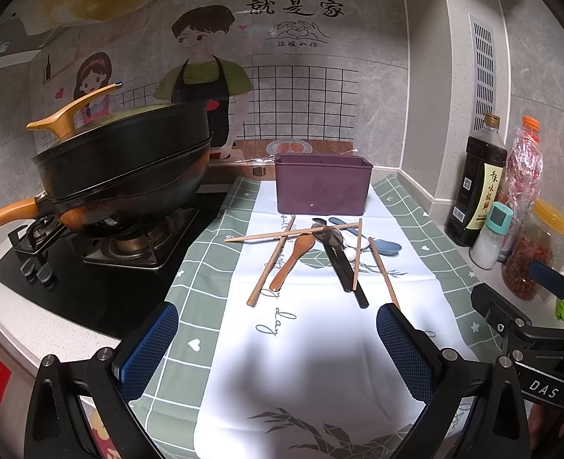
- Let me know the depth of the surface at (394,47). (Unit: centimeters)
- Roughly 41.0 cm from the viewpoint.
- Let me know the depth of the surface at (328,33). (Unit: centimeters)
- Roughly 41.1 cm from the viewpoint.
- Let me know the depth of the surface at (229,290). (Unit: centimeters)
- Roughly 28.8 cm from the viewpoint.
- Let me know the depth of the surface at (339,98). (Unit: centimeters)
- Roughly 50.3 cm from the viewpoint.
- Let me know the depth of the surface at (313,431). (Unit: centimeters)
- Roughly 14.0 cm from the viewpoint.
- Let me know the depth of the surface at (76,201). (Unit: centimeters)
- Roughly 19.3 cm from the viewpoint.
